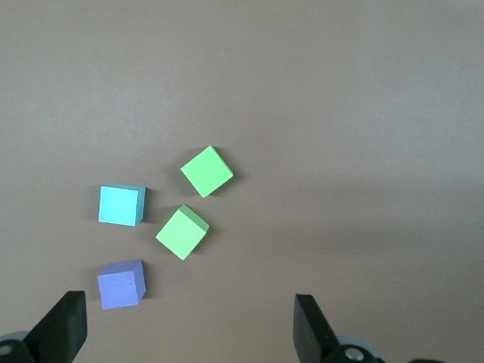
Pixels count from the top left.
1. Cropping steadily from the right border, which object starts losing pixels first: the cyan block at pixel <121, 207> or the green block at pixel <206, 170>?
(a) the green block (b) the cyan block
a
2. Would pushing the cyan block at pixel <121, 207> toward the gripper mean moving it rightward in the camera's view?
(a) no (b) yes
b
